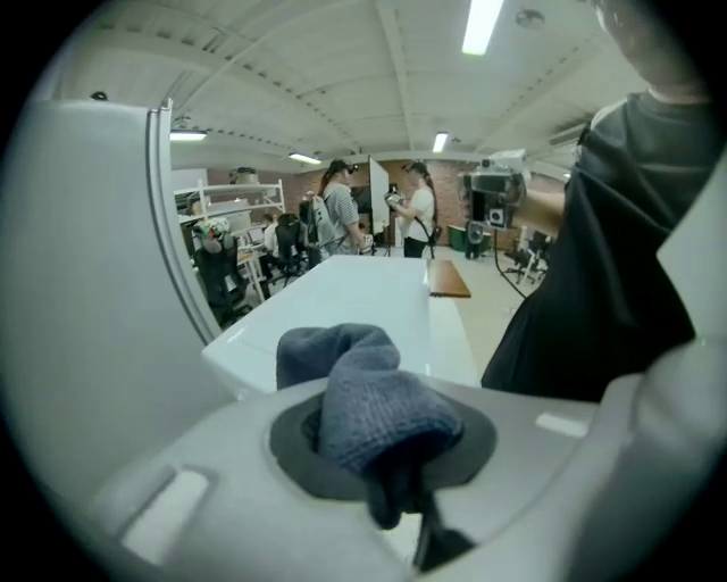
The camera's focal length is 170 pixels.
Give the depth of the spot at pixel (498, 165) relative to the camera. Report lengths in cm. A rough figure will do.
approximately 23 centimeters
How much distance separates the camera from the spot at pixel (223, 306)? Report lengths in cm. A rough figure will do.
approximately 144 centimeters
Checking: how far is the spot at pixel (376, 305) from my camera right now? Report lengths in cm. A rough figure will do.
approximately 29 centimeters
How far from the camera would you say the spot at pixel (256, 240) is? Report lengths in cm. A rough figure will do.
approximately 251 centimeters
Report the depth value at the spot at pixel (269, 265). Report lengths in cm. A rough figure will do.
approximately 272 centimeters
How far off is the spot at pixel (317, 312) from whoever took this picture? Report lengths in cm. A rough figure will do.
approximately 27 centimeters
